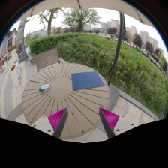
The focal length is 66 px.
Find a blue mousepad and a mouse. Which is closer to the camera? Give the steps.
Blue mousepad: at (88, 79), depth ≈ 55.9 cm
Mouse: at (45, 87), depth ≈ 44.4 cm
Compare the depths: 44.4 < 55.9
Closer to the camera: mouse
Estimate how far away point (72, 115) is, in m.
0.340
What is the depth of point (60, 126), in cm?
8.5
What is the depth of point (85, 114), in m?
0.349
